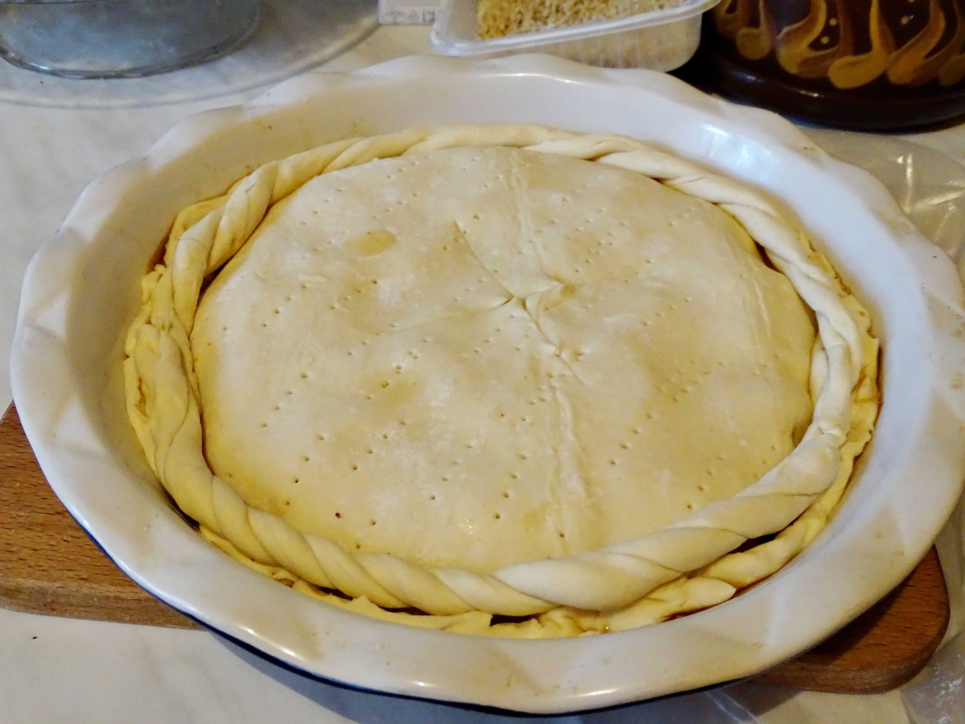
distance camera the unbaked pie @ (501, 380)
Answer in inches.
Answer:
14.5 in from the camera.
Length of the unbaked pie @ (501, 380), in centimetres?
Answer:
I'd say 25.2 cm.
